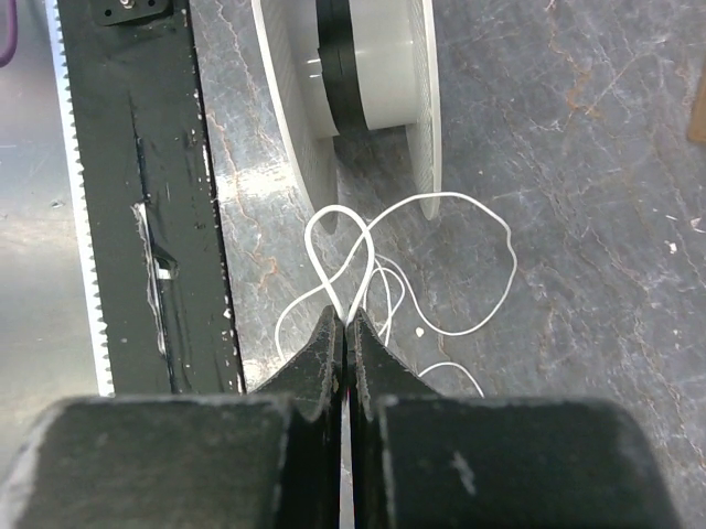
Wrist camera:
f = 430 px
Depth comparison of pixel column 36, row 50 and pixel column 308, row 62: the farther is pixel column 36, row 50.
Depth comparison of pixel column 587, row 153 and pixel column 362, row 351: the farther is pixel column 587, row 153.
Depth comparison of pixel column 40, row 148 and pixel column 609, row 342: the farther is pixel column 40, row 148.
